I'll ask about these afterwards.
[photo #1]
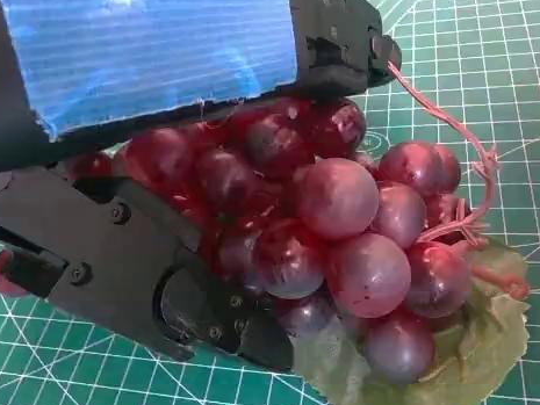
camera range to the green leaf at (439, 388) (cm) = 11
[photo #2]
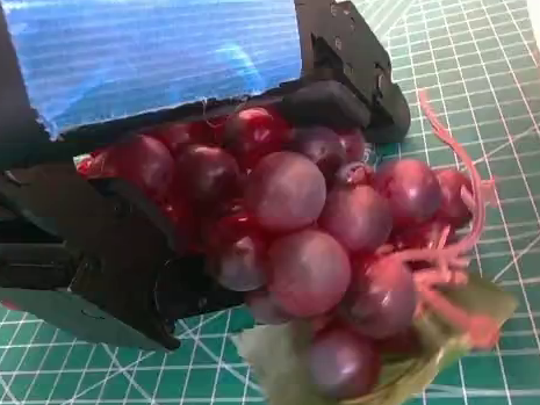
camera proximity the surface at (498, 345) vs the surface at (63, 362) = surface at (498, 345)
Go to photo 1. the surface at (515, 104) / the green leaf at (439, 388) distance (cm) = 12
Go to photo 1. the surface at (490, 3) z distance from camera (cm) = 21
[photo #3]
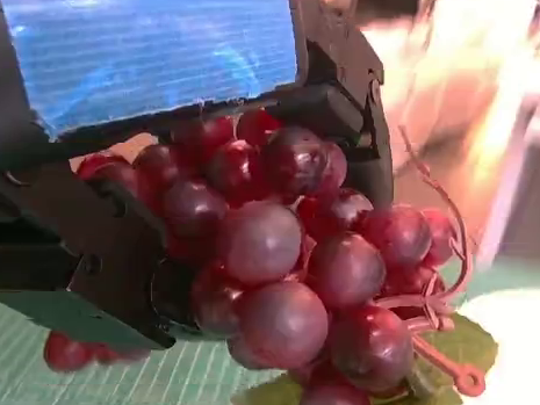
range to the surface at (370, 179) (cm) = 14
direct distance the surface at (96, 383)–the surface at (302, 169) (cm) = 22
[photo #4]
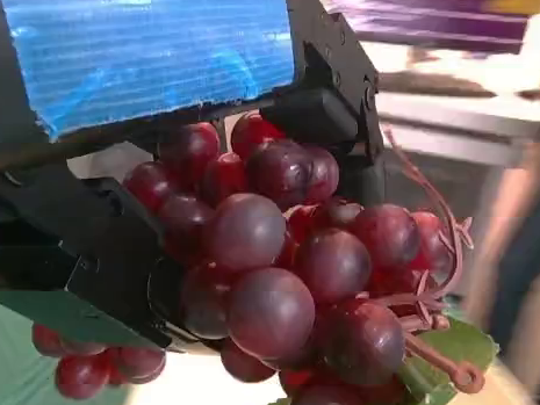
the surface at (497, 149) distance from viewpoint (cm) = 122
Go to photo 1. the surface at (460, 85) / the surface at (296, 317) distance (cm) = 13
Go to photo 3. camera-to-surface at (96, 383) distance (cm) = 27
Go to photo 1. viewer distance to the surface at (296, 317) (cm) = 12
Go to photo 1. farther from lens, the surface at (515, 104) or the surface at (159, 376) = surface at (515, 104)
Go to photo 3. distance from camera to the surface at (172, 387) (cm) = 27
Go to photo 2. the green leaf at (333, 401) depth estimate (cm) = 10
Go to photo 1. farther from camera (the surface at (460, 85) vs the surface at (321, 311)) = surface at (460, 85)
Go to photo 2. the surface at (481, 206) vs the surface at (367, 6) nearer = surface at (481, 206)
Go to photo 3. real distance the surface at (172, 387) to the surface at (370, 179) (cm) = 19
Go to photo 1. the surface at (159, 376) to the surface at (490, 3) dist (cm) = 22
